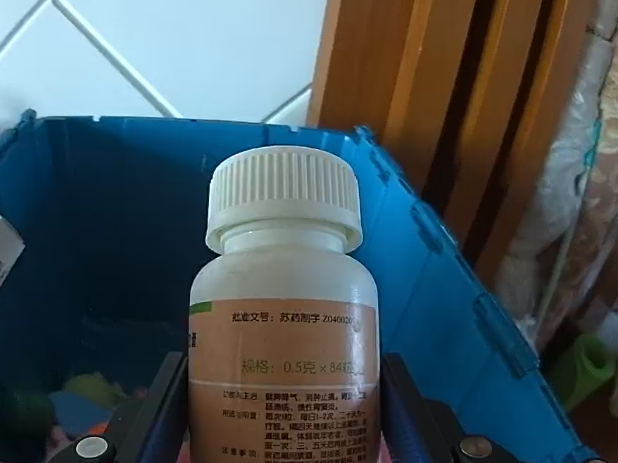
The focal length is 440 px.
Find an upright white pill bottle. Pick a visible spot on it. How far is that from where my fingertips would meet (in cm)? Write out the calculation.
Where the fingertips would meet: at (288, 368), depth ~ 12.9 cm
Upright white pill bottle: at (283, 395), depth ~ 8.9 cm
Ahead = object depth - fingertip depth = 8.9 - 12.9 = -4.0 cm
Right of the fingertips ~ -0.1 cm
Down from the fingertips ~ -0.5 cm
Distance = sqrt(ahead**2 + right**2 + down**2) = sqrt((-4.0)**2 + (-0.1)**2 + (-0.5)**2) = 4.0 cm
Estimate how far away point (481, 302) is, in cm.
25.4
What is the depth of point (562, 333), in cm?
107.1
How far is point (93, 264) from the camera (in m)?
0.541
